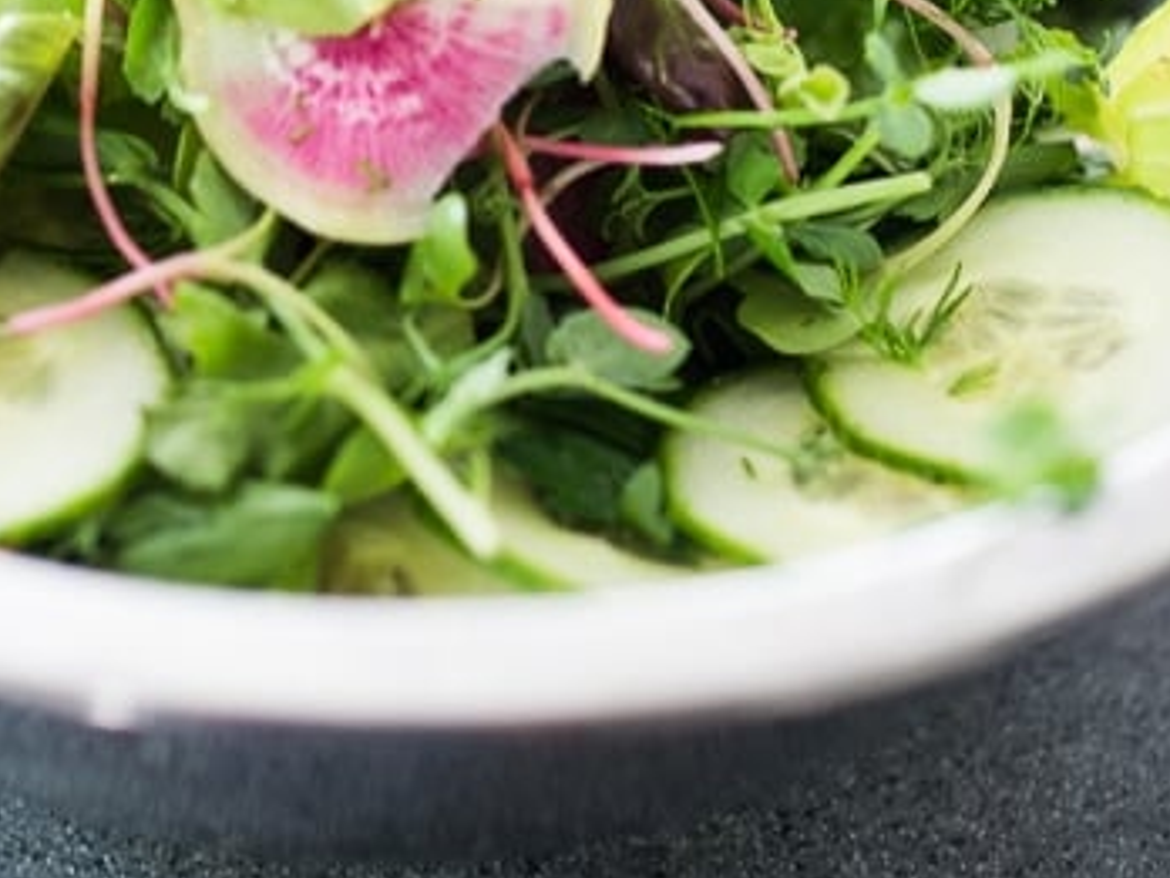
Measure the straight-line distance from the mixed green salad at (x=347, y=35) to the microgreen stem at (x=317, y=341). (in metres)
approx. 0.035 meters
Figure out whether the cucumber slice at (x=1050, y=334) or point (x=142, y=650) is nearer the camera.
point (x=142, y=650)
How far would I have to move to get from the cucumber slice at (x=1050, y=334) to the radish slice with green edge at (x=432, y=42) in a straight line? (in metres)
approx. 0.077 meters
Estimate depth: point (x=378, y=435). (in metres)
approx. 0.393 meters
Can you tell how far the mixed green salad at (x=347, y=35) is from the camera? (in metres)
approx. 0.413 meters
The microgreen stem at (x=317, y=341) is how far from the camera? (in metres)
approx. 0.401 meters
